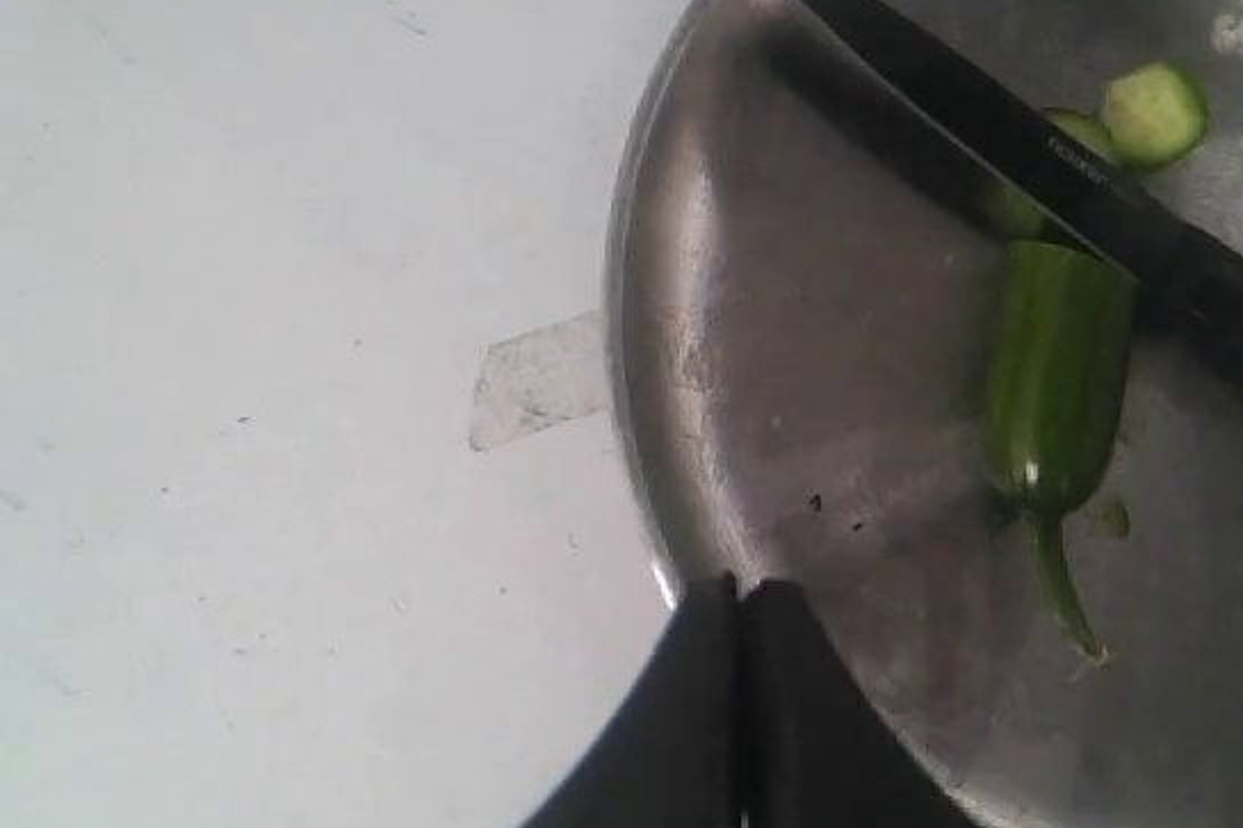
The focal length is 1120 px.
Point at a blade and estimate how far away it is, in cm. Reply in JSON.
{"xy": [1118, 220], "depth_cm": 24.5}
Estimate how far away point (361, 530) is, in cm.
22.5
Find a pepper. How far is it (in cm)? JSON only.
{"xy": [1066, 313], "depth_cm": 23.2}
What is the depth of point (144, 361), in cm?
22.6
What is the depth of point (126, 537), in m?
0.219
